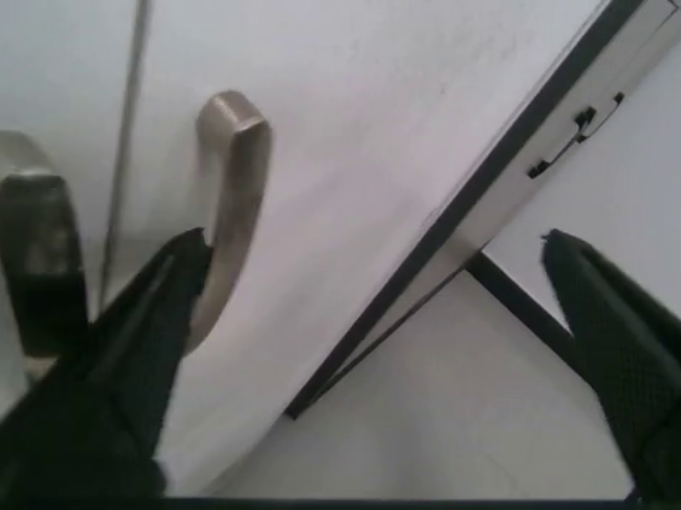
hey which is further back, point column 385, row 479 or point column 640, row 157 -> Point column 640, row 157
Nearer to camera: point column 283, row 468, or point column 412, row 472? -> Point column 283, row 468
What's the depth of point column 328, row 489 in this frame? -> 803mm
